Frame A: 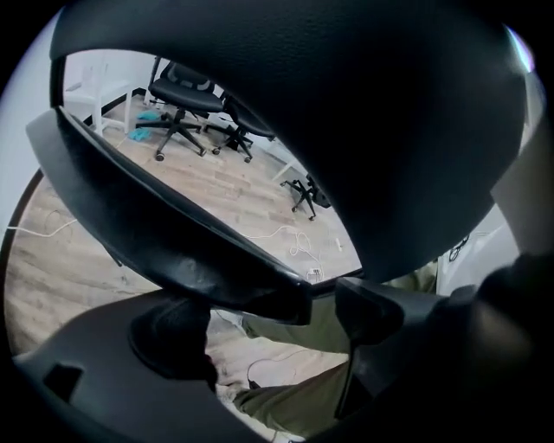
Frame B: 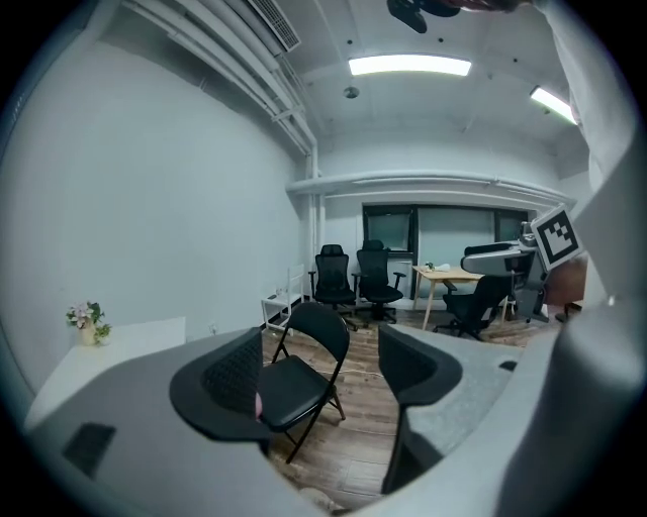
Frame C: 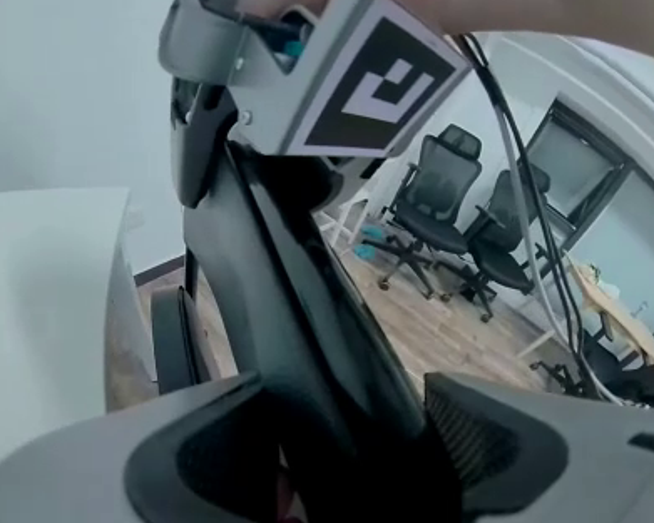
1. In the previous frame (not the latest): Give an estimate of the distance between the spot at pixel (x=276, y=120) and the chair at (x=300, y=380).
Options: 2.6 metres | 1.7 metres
2.6 metres
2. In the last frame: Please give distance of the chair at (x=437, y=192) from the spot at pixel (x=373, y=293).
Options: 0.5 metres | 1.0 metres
1.0 metres
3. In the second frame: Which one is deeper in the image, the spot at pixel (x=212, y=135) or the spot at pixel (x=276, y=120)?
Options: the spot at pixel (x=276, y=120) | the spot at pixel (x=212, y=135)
the spot at pixel (x=276, y=120)
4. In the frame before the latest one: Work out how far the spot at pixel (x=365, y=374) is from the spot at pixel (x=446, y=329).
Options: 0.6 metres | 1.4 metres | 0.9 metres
1.4 metres
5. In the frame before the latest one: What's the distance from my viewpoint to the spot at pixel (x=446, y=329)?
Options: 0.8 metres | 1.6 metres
1.6 metres
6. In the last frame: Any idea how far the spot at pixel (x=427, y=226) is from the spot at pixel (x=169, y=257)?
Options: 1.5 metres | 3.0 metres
1.5 metres
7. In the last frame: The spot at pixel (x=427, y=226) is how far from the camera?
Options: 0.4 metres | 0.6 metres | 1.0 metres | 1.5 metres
1.5 metres
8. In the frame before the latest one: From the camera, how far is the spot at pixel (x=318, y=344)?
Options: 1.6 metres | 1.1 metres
1.6 metres
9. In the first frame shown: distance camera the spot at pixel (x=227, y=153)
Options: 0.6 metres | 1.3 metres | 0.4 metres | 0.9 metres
1.3 metres
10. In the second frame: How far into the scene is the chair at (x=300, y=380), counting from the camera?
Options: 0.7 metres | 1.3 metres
0.7 metres
